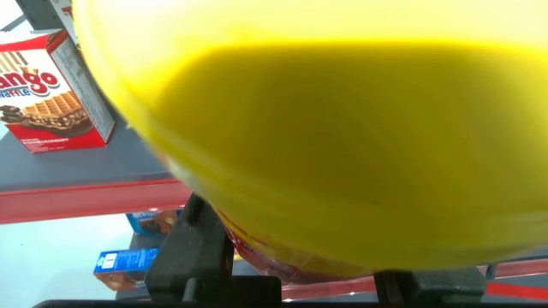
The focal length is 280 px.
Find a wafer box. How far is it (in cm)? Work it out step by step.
Pixel: (56, 115)
Endpoints: (53, 31), (58, 150)
Apparent span = sqrt((58 - 53)^2 + (150 - 31)^2) = 119 px
True span ≈ 14.9 cm
Distance = focal length * true span / apparent span = 280 * 14.9 / 119 = 35.1 cm
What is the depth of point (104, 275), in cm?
59.7
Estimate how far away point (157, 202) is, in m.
0.344
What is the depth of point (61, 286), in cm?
102.4
